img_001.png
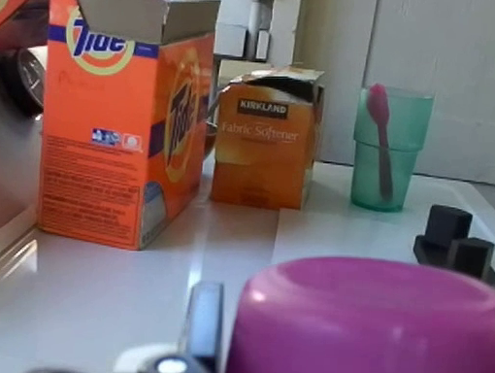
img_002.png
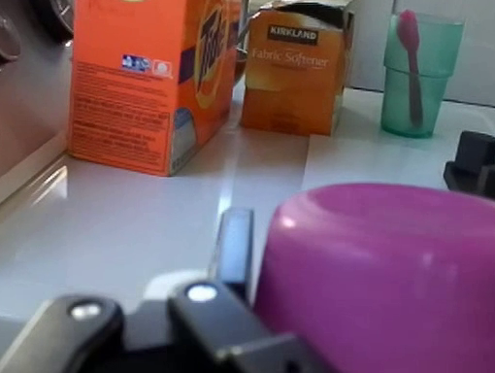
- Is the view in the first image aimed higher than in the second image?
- Yes.
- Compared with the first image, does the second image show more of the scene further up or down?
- Down.
